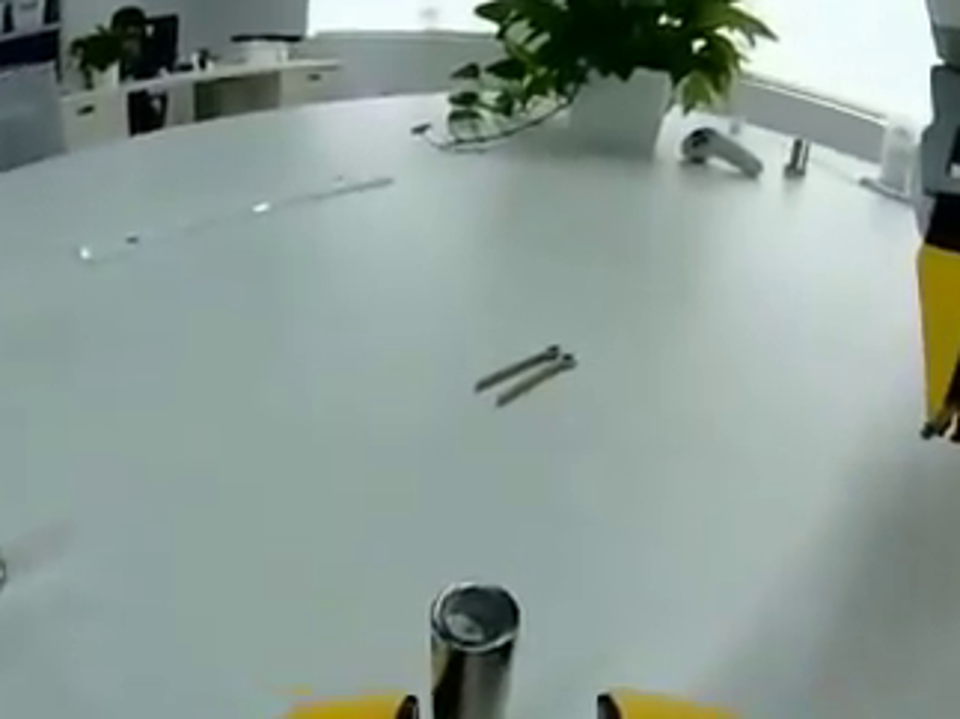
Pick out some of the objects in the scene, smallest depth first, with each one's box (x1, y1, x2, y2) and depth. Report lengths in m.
- white desk: [62, 59, 342, 152]; 2.034 m
- green potted plant: [68, 24, 128, 89]; 2.175 m

